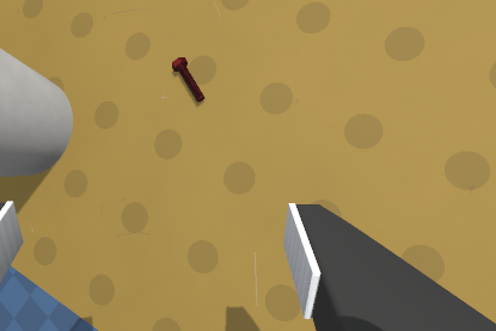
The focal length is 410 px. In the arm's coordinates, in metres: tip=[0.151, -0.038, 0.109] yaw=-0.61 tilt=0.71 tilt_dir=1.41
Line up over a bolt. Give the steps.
Bolt: pixel (188, 78)
Going straight down, the gripper lands at: (253, 217)
Gap right in the picture ~ -0.032 m
Gap up in the picture ~ 0.073 m
Picture right, in the arm's axes = (cos(yaw), sin(yaw)) = (cos(-0.61), sin(-0.61)) = (0.820, -0.573)
Picture up, in the arm's axes = (-sin(yaw), cos(yaw)) = (0.573, 0.820)
Move = gap right * picture right + gap up * picture up = -0.032 * (0.820, -0.573) + 0.073 * (0.573, 0.820) = (0.016, 0.078) m
Goal = tip + move = (0.151, -0.038) + (0.016, 0.078) = (0.167, 0.040) m
Distance to move = sqrt(0.016**2 + 0.078**2) = 0.080 m
Already lined up (within 0.02 m)? 0.080 >= 0.02, so no
